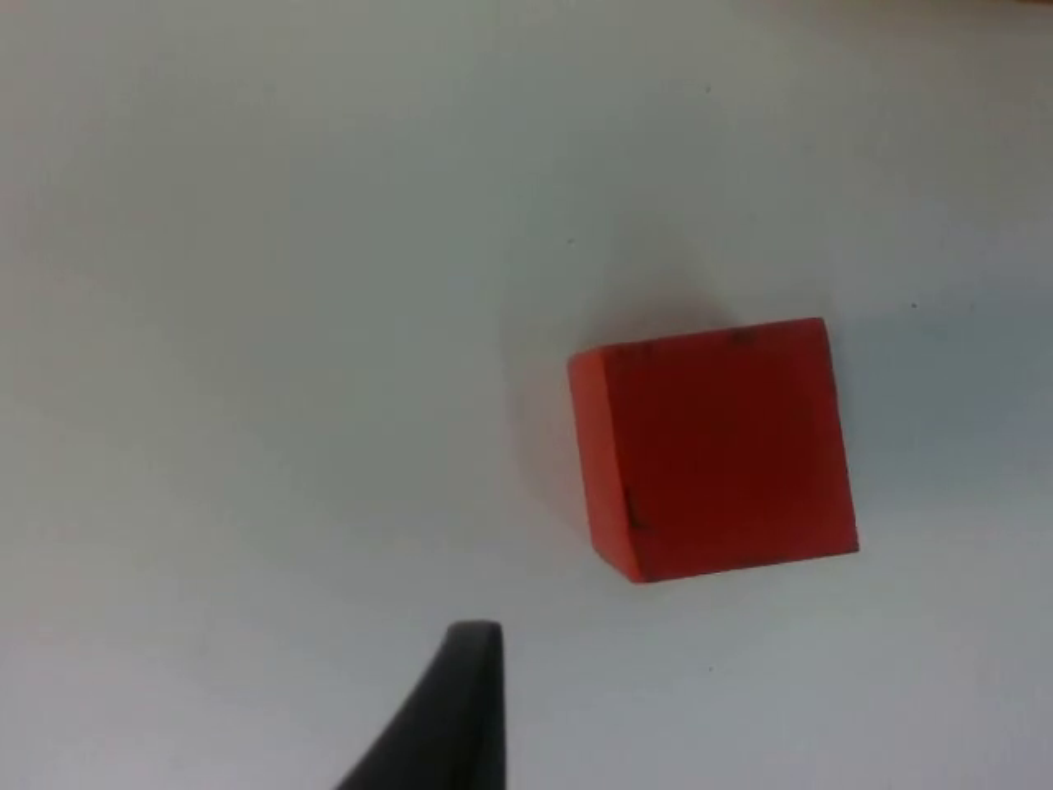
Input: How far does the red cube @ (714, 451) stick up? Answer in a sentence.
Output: It stands 0.051 m high.
